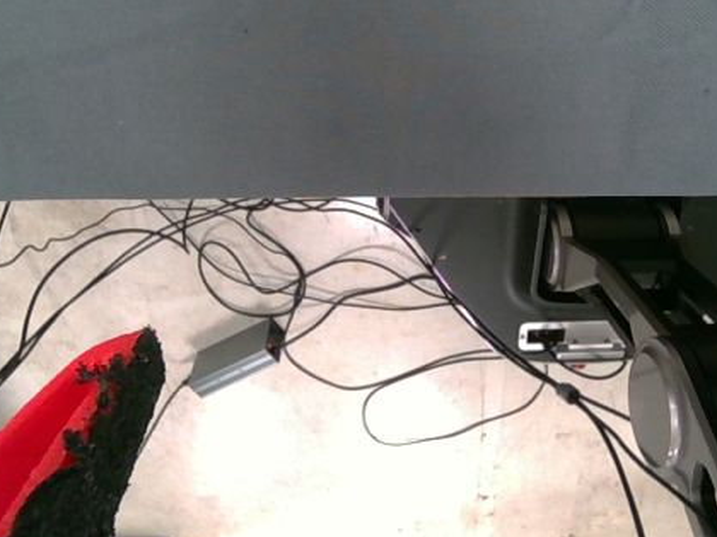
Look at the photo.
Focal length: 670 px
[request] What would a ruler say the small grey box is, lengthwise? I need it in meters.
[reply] About 0.24 m
